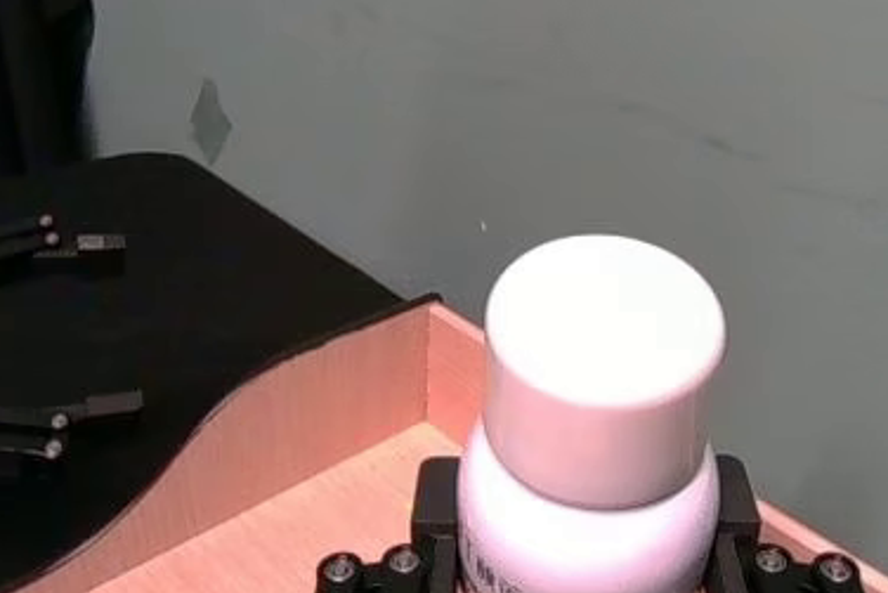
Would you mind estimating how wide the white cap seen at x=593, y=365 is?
About 2.9 centimeters across.

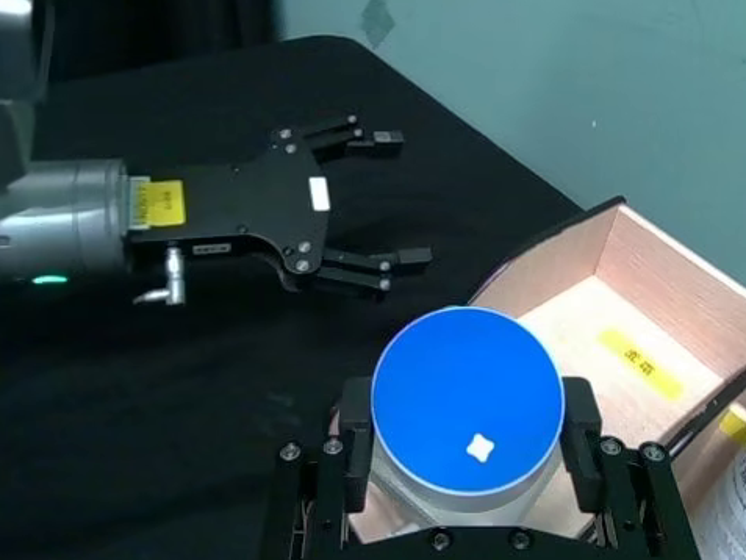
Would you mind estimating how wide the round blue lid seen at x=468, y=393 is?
About 4.5 centimeters across.

